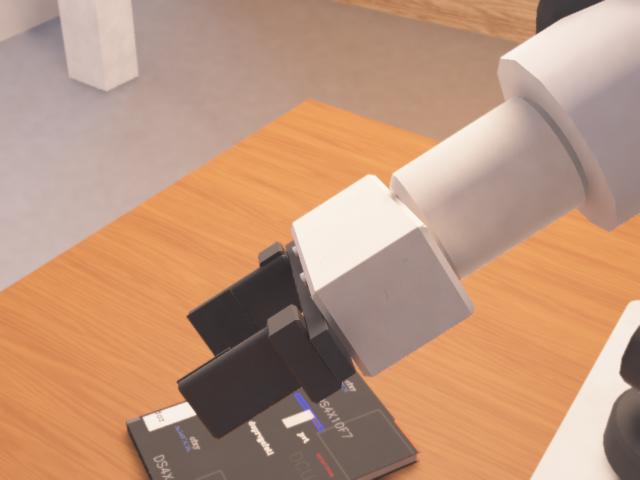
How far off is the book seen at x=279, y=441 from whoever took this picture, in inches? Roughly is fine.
27 inches.
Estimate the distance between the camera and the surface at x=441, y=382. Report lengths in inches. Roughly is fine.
30 inches.
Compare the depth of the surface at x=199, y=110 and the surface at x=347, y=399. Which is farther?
The surface at x=199, y=110.
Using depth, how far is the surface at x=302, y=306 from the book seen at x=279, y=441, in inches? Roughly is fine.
18 inches.
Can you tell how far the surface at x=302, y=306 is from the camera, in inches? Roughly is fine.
10 inches.
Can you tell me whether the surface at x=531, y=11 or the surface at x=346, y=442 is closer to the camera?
The surface at x=346, y=442.
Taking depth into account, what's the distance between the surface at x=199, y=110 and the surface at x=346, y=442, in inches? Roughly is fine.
85 inches.
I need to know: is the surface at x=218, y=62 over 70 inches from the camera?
Yes.
